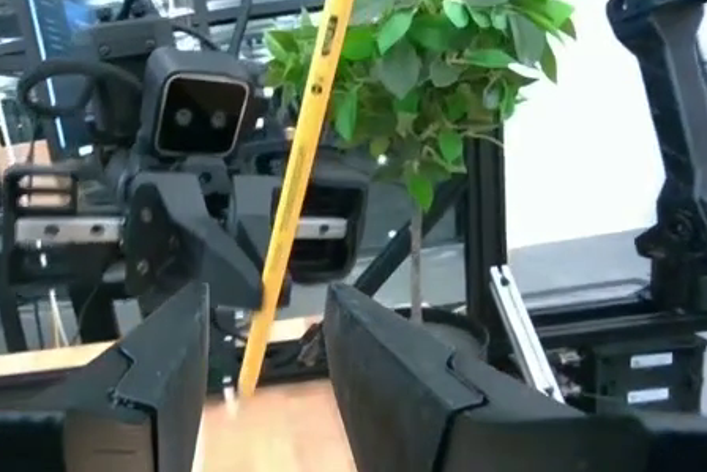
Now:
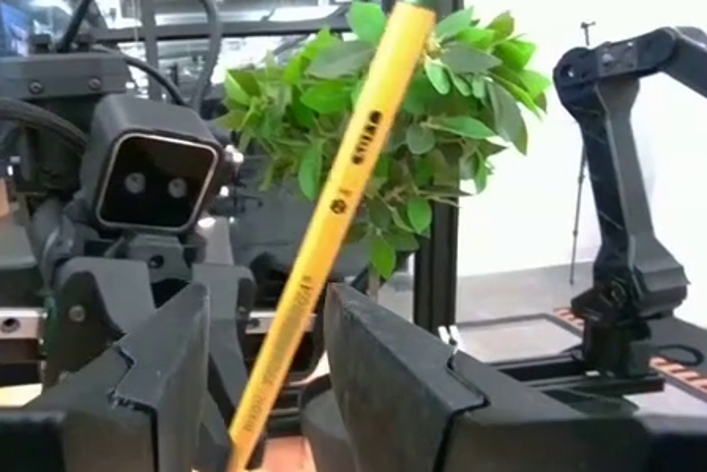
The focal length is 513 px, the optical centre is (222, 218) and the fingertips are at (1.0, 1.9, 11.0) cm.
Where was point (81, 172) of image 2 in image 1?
[141, 114]
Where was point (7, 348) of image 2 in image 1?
[95, 250]
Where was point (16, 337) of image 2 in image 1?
[102, 239]
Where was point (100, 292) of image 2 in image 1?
[162, 199]
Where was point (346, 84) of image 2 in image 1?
[373, 31]
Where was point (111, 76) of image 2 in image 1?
[163, 36]
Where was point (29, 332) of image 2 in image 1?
[112, 235]
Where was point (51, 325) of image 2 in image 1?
[128, 229]
